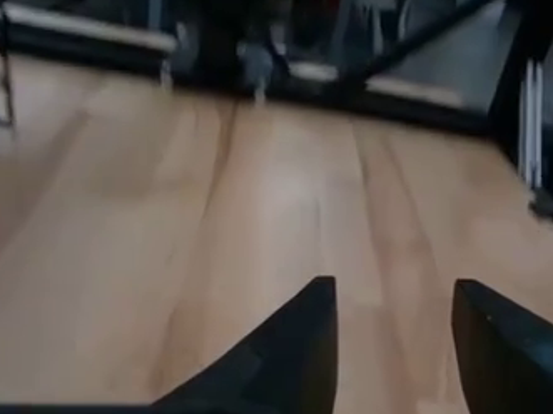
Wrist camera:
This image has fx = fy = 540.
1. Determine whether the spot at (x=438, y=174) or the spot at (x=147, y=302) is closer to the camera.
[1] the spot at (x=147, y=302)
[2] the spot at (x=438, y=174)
1
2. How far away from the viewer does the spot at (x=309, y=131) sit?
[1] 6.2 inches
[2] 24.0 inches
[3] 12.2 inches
2
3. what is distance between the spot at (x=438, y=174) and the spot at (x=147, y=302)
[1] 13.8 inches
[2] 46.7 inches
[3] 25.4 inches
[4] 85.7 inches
1
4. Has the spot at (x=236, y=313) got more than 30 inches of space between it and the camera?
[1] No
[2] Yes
1
